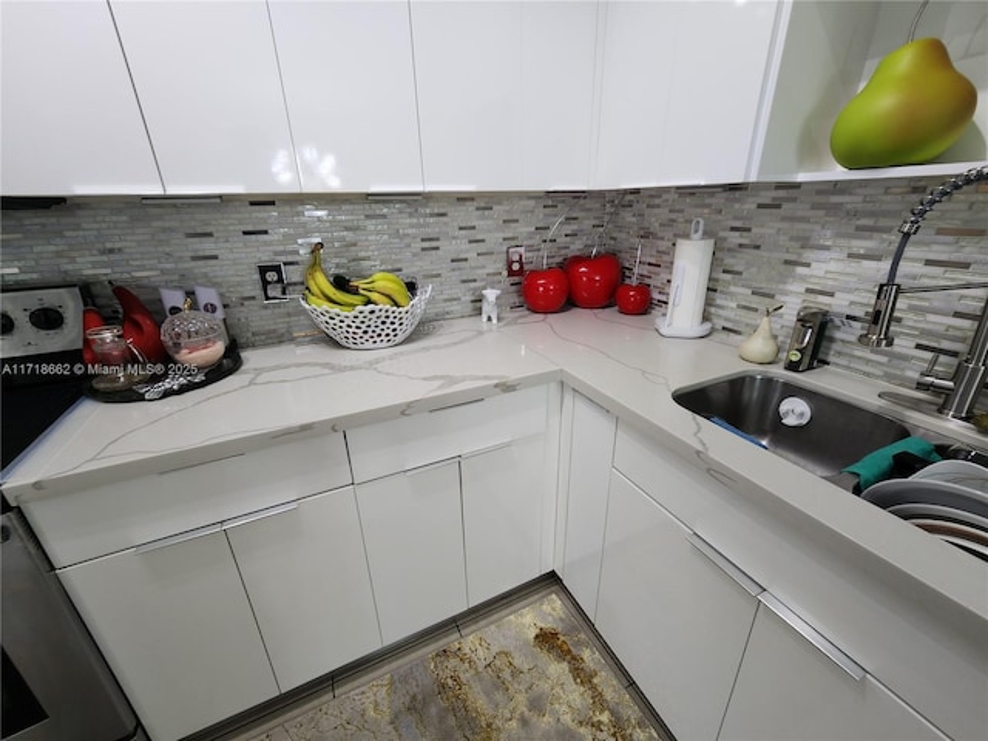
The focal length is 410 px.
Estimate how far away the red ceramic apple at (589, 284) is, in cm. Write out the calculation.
Edges: (565, 270), (621, 270)
True size: about 21.6 cm
Size in pixels = 621 - 565 = 56 px
Depth = focal length * true size / size in pixels = 410 * 21.6 / 56 = 158.1 cm
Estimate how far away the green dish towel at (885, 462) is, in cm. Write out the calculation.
Edges: (853, 476), (933, 444)
True size: about 16.1 cm
Size in pixels = sqrt((933 - 853)^2 + (476 - 444)^2) = 86 px
Depth = focal length * true size / size in pixels = 410 * 16.1 / 86 = 76.8 cm
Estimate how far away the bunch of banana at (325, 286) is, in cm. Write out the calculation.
Edges: (314, 243), (365, 305)
True size: about 23.1 cm
Size in pixels = sqrt((365 - 314)^2 + (305 - 243)^2) = 80 px
Depth = focal length * true size / size in pixels = 410 * 23.1 / 80 = 118.4 cm
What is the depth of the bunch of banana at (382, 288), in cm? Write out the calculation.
Edges: (353, 282), (412, 298)
True size: about 17.9 cm
Size in pixels = sqrt((412 - 353)^2 + (298 - 282)^2) = 61 px
Depth = focal length * true size / size in pixels = 410 * 17.9 / 61 = 120.3 cm
